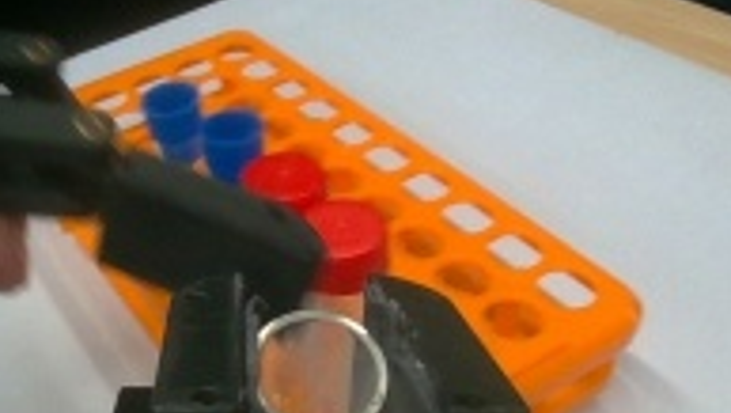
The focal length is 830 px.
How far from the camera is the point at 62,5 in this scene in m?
1.059

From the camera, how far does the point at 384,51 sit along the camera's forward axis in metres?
0.494

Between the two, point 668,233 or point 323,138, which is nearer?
point 323,138

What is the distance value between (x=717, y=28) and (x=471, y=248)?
0.333 metres

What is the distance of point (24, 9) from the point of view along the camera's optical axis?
1.017m

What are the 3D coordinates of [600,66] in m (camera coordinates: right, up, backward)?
(0.121, 0.072, -0.475)

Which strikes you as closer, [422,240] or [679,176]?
[422,240]

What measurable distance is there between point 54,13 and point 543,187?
0.853 metres

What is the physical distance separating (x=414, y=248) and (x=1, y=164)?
0.181 meters

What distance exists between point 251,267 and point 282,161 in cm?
5.6

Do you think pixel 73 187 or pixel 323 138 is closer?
pixel 73 187

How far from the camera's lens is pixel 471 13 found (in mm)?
527

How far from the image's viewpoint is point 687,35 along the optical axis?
536 millimetres

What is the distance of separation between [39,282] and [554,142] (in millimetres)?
249

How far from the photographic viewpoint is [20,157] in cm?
13.4

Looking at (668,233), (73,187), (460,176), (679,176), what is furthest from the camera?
(679,176)

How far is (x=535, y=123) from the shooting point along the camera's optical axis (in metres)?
0.433

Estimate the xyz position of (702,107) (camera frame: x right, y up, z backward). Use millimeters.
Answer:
(160, 46, -440)

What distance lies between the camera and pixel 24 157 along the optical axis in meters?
0.134

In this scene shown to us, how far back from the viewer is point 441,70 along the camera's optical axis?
47.4cm

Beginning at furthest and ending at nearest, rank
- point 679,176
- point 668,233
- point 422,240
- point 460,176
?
1. point 679,176
2. point 668,233
3. point 460,176
4. point 422,240

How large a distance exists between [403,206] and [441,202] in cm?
1.3

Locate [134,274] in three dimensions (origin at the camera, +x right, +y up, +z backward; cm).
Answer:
(-4.3, -1.2, -14.7)
